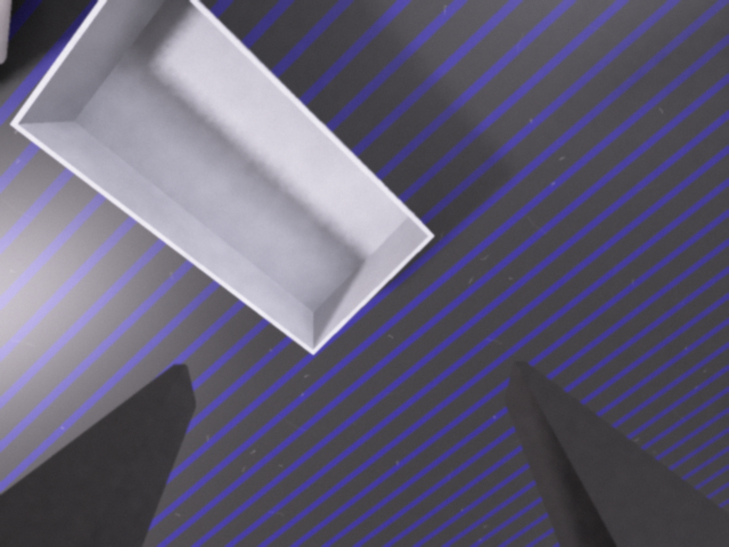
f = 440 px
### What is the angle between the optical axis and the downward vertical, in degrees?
22 deg.

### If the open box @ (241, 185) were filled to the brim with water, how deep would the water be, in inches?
1.6 inches.

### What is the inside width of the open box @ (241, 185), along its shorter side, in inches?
3.0 inches.

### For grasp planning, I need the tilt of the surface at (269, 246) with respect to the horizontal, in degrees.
0 deg.

